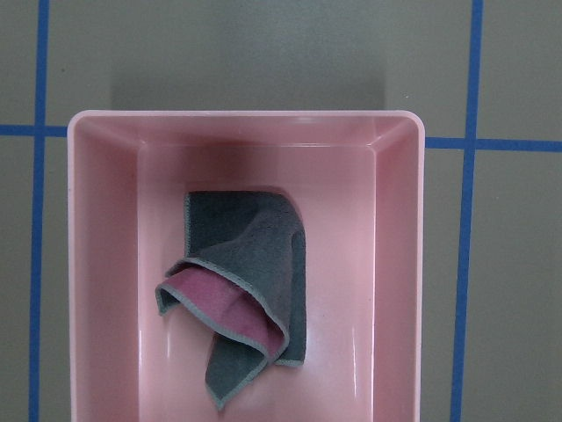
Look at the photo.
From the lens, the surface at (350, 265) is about 38.4 cm away.
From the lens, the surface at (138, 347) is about 38.6 cm away.
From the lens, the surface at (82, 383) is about 29.6 cm away.
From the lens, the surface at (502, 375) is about 38.8 cm away.
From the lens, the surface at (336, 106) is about 38.2 cm away.
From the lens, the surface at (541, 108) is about 37.9 cm away.
